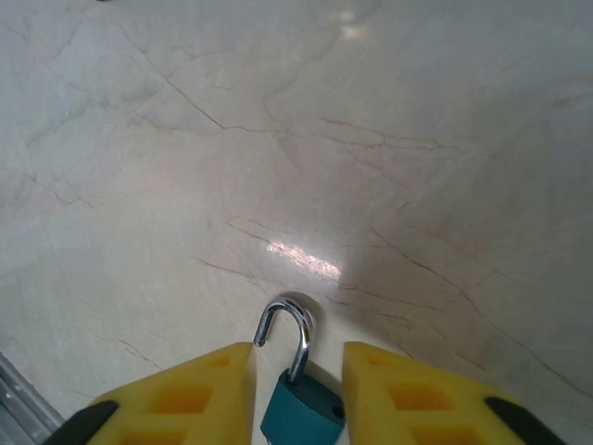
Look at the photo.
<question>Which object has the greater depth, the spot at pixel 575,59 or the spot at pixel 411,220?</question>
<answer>spot at pixel 411,220</answer>
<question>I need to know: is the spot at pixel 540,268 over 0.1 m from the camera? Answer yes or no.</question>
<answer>No</answer>
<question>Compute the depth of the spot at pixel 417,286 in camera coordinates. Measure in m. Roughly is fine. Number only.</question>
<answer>0.09</answer>
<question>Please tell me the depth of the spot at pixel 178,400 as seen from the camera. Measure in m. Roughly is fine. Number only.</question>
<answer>0.07</answer>
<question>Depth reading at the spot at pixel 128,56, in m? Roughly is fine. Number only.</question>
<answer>0.13</answer>
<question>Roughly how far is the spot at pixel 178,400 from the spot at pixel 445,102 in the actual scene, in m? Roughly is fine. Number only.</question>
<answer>0.09</answer>
